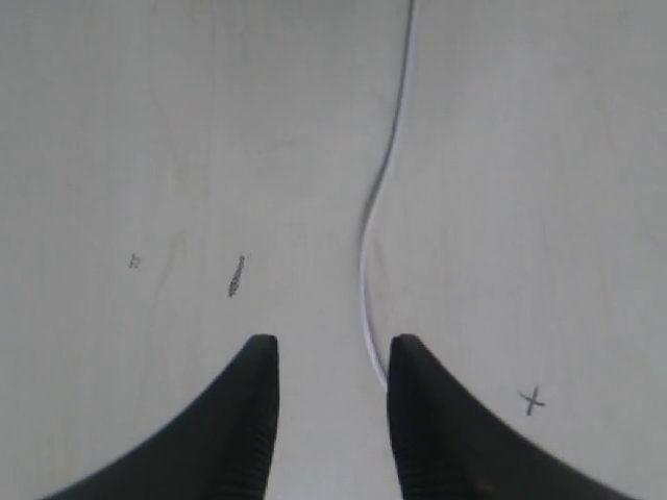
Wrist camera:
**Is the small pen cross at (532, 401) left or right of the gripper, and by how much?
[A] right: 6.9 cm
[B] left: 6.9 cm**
[A]

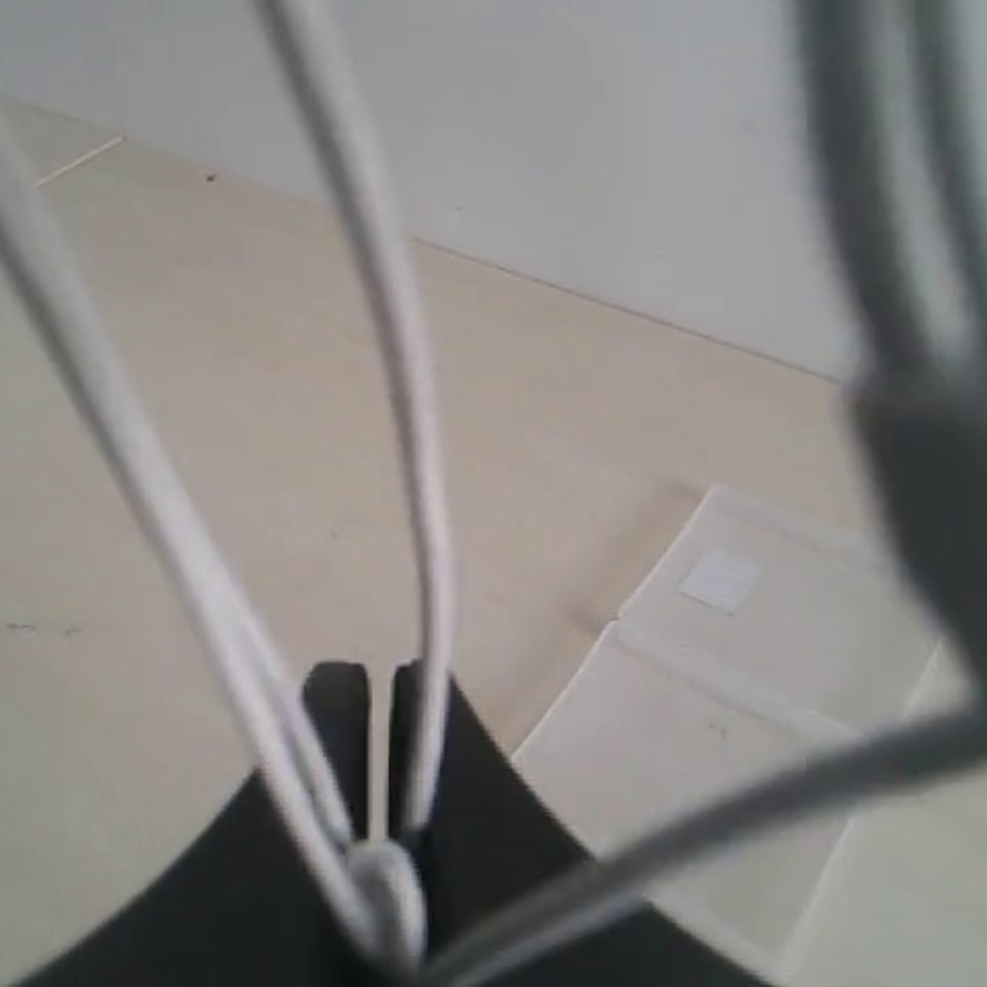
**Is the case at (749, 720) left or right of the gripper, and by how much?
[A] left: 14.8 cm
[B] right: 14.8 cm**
[B]

